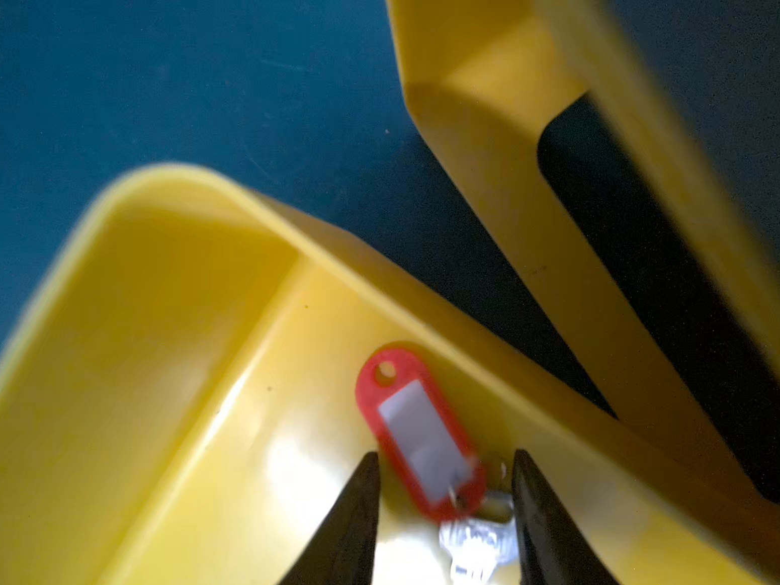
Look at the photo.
end effector tip to the red-tag keys near (x=421, y=433) distance: 13 millimetres.
